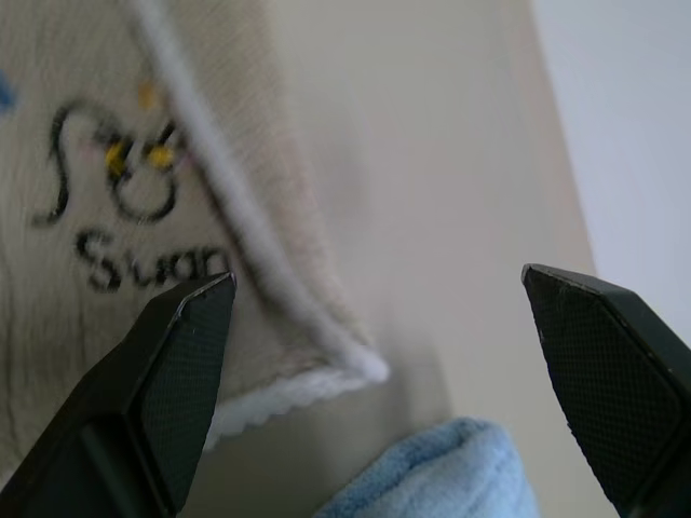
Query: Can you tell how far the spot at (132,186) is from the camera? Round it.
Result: The camera is 4 in from the spot at (132,186).
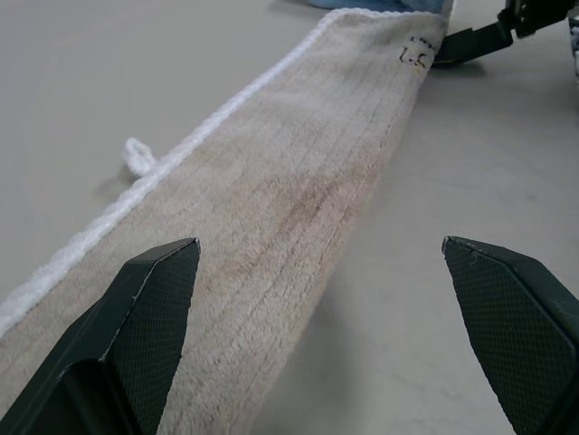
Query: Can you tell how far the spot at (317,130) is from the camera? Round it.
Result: The camera is 9 in from the spot at (317,130).
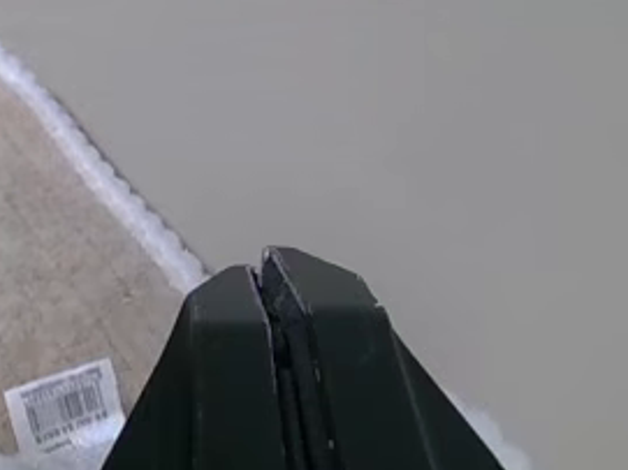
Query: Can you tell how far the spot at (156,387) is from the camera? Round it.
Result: The camera is 3 in from the spot at (156,387).
